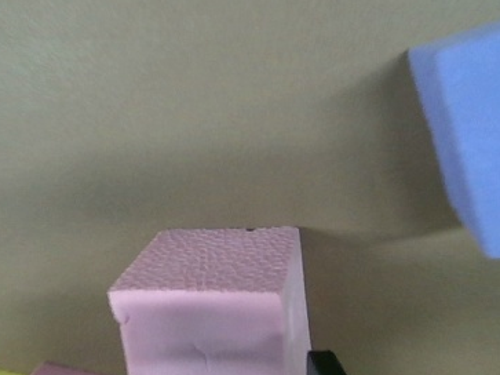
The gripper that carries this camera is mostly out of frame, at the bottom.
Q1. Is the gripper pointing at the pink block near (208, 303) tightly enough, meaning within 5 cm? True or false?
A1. True.

